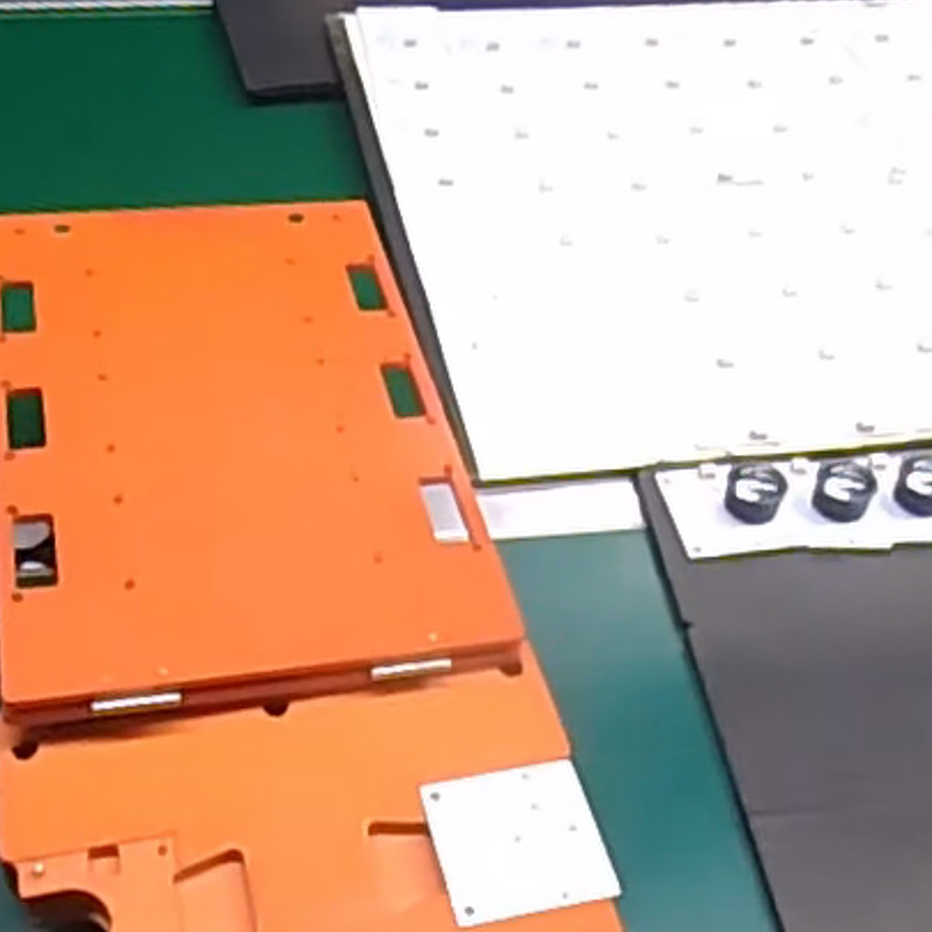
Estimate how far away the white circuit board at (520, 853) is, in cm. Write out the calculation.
Edges: (437, 862), (599, 830)
Physical size ≈ 4.8 cm
Size in the image = √((599 - 437)² + (862 - 830)²) = 165 px
Focal length ≈ 1340 px
Distance from the camera = focal length · physical size / size in the image = 1340 · 4.8 / 165 = 39.0 cm
